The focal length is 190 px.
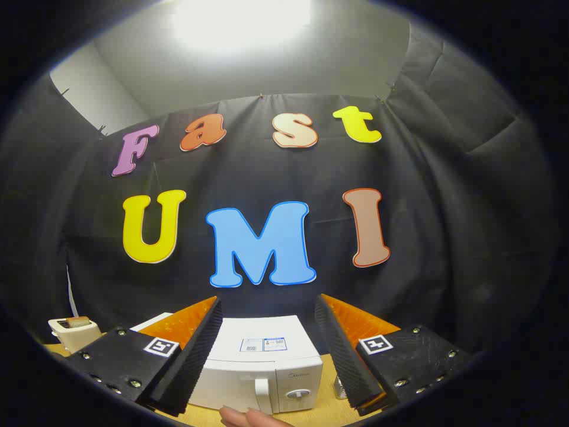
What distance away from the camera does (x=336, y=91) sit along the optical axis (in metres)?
1.63

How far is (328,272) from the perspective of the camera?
543mm

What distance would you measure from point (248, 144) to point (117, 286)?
83.0cm

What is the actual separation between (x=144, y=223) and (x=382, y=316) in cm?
92.9

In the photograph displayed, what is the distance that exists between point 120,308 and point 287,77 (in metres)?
2.38

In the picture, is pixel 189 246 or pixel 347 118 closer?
pixel 189 246

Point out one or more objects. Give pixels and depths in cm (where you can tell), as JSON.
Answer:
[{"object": "cream toaster", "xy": [73, 332]}, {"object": "wooden table", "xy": [324, 409]}, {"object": "white microwave", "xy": [264, 365], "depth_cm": 20.6}, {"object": "round knob", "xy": [298, 394]}]

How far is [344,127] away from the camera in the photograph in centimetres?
72.8

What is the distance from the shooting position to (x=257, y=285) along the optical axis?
528mm

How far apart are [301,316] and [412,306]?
1.358 feet

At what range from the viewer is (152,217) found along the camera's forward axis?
58.4 centimetres

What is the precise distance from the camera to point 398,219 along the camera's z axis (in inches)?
23.01

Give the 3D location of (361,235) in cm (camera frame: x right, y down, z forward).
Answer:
(24.4, 7.7, 57.2)

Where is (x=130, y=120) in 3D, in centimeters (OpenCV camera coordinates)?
(-161.3, -118.9, 134.6)

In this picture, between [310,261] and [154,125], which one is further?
[154,125]

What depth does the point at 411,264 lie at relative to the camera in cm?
53.5

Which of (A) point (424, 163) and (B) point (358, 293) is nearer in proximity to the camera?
(B) point (358, 293)

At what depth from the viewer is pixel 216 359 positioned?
213mm
